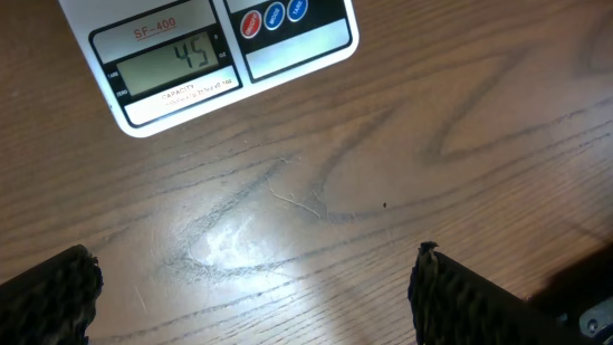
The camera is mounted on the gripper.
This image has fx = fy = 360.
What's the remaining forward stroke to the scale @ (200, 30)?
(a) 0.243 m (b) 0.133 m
b
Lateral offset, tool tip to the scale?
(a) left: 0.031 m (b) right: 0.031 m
a
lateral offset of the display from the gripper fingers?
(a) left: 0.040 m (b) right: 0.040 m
a
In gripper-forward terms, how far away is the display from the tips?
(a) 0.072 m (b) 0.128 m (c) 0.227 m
b
